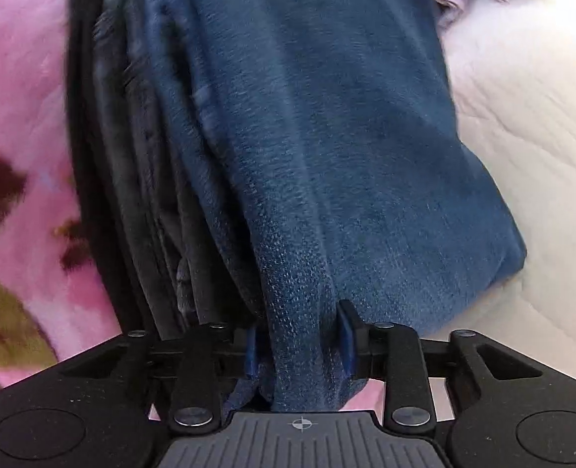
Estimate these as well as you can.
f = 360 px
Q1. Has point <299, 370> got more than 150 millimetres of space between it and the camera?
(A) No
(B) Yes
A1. A

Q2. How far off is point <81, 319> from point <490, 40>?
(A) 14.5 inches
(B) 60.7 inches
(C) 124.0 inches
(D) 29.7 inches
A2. D

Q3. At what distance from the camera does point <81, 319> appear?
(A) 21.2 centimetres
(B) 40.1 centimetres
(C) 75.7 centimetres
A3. A

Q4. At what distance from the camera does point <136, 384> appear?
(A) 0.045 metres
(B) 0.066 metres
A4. B

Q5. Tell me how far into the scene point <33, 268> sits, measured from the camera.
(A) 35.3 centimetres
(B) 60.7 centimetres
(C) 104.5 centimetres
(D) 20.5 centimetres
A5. D

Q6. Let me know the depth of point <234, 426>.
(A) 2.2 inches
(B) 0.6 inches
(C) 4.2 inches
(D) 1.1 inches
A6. A

